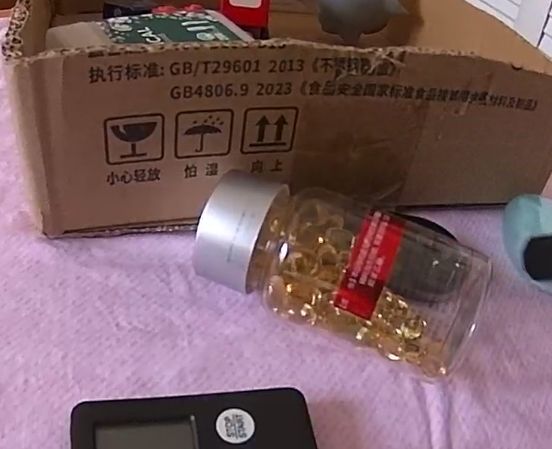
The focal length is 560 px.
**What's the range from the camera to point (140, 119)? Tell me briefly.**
The estimated depth of point (140, 119) from the camera is 176 mm.

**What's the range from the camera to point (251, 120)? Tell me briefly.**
The estimated depth of point (251, 120) from the camera is 191 mm.

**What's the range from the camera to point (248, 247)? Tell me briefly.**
The estimated depth of point (248, 247) from the camera is 168 mm.

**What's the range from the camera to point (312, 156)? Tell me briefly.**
The estimated depth of point (312, 156) from the camera is 210 mm.

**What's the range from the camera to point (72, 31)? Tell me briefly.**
The estimated depth of point (72, 31) from the camera is 210 mm.

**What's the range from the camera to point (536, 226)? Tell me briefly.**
The estimated depth of point (536, 226) from the camera is 217 mm.

